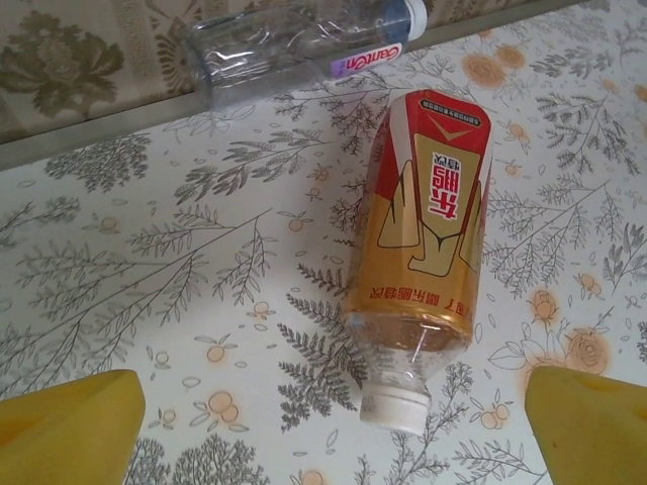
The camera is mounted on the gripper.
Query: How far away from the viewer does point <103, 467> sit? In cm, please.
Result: Point <103, 467> sits about 7.9 cm away.
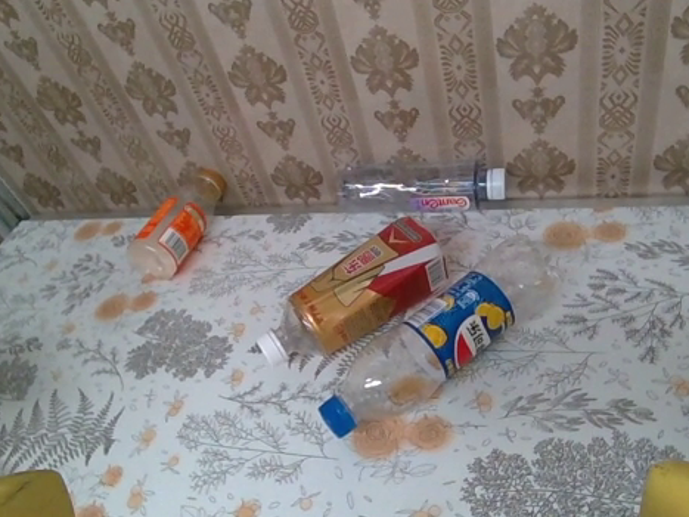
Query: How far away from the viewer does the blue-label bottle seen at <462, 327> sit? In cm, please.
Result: The blue-label bottle seen at <462, 327> sits about 45.0 cm away.
